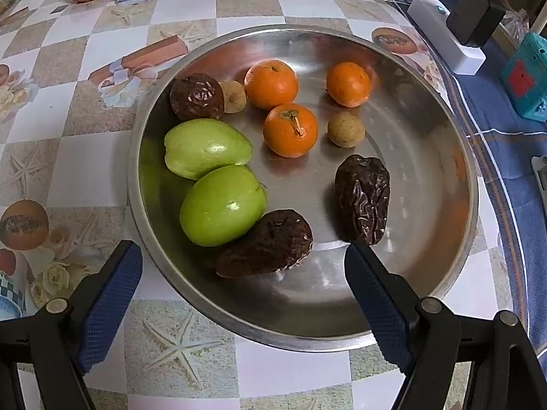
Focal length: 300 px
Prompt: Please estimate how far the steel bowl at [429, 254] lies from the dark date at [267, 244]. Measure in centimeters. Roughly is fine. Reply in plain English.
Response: ~11 centimetres

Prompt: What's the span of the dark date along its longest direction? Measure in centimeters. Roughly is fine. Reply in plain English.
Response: It comes to about 5 centimetres.

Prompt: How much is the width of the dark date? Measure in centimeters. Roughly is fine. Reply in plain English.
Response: That'd be about 3 centimetres.

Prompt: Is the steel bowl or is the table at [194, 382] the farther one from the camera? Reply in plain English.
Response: The steel bowl is the farther one.

